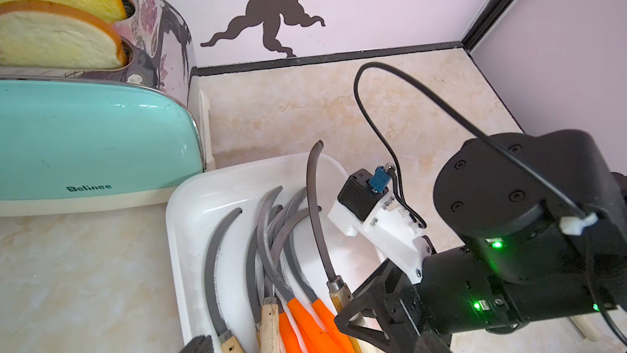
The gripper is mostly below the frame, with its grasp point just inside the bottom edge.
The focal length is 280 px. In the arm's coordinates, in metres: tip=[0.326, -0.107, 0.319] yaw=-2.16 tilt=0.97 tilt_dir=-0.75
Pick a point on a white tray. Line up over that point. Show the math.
White tray: pixel (217, 191)
Going straight down, the gripper lands at: (255, 351)
Error right in the picture ≈ -0.071 m
Error up in the picture ≈ 0.181 m
Picture right, in the arm's axes = (cos(yaw), sin(yaw)) = (cos(-2.16), sin(-2.16)) = (-0.556, -0.831)
Picture up, in the arm's axes = (-sin(yaw), cos(yaw)) = (0.831, -0.556)
Move = error right · picture right + error up · picture up = -0.071 · (-0.556, -0.831) + 0.181 · (0.831, -0.556) = (0.190, -0.042) m
New position = tip + move = (0.326, -0.107) + (0.190, -0.042) = (0.516, -0.149) m
Length of the move = √(0.190² + (-0.042)²) = 0.195 m
Lined up to begin with (within 0.02 m)? 0.195 ≥ 0.02, so no
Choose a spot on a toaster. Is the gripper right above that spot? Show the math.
Toaster: pixel (43, 140)
Going straight down, the gripper lands at: (255, 351)
Error right in the picture ≈ -0.212 m
Error up in the picture ≈ 0.157 m
Picture right, in the arm's axes = (cos(yaw), sin(yaw)) = (cos(-2.16), sin(-2.16)) = (-0.556, -0.831)
Picture up, in the arm's axes = (-sin(yaw), cos(yaw)) = (0.831, -0.556)
Move = error right · picture right + error up · picture up = -0.212 · (-0.556, -0.831) + 0.157 · (0.831, -0.556) = (0.248, 0.089) m
New position = tip + move = (0.326, -0.107) + (0.248, 0.089) = (0.574, -0.018) m
Length of the move = √(0.248² + 0.089²) = 0.263 m
Lined up (within 0.02 m)? 0.263 ≥ 0.02, so no
